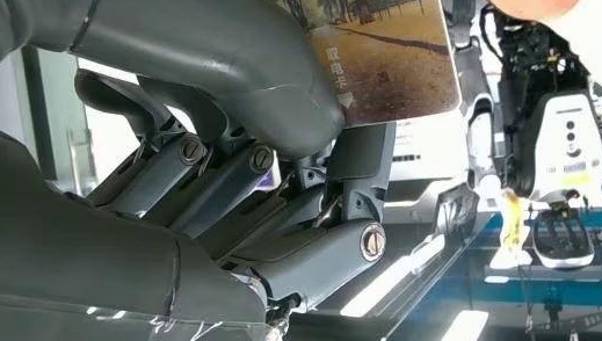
the point at x=403, y=151 ↔ the point at x=551, y=131 distance (metres)	6.13
true distance the point at x=570, y=63 to the point at x=567, y=149 (metres)	0.35
viewer distance to the point at x=403, y=151 (metres)	7.79
depth reading for the point at x=567, y=149 (metres)	1.71
depth at the point at x=551, y=131 (metres)	1.71
